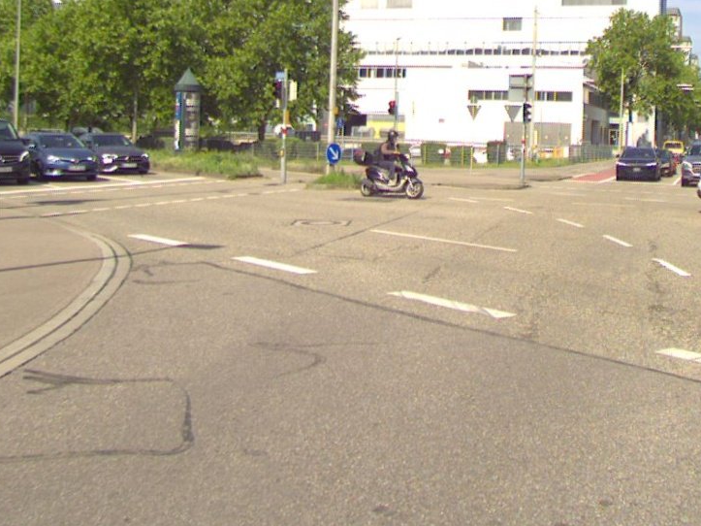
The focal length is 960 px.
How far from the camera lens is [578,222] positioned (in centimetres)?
1718

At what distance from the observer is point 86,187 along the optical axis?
1022 inches

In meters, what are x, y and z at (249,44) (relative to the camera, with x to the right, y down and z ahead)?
(-6.84, -14.29, 64.37)

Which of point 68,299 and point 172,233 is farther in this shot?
point 172,233

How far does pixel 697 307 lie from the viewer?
349 inches

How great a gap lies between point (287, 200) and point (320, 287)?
39.6ft

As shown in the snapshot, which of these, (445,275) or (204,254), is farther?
(204,254)

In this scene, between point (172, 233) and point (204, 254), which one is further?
point (172, 233)

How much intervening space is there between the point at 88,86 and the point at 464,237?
6594 cm

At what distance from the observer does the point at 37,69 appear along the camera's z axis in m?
73.4

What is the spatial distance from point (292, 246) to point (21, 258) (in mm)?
3401

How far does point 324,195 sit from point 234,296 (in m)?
14.5

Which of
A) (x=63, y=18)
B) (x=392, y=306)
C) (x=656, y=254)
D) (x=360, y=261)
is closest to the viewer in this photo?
(x=392, y=306)

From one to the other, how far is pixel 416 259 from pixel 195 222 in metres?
5.45

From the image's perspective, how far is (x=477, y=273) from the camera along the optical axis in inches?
423

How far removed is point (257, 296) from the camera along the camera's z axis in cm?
900

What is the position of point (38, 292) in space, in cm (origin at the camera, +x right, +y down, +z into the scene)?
(-283, 25, 887)

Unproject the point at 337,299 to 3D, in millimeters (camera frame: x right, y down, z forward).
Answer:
(-116, 308, 8891)

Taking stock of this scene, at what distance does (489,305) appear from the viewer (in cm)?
869

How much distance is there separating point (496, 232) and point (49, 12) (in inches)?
2686

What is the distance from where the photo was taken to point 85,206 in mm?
19480

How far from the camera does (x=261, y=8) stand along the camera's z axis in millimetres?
66683

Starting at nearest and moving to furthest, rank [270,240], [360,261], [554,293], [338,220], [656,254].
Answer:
[554,293], [360,261], [656,254], [270,240], [338,220]
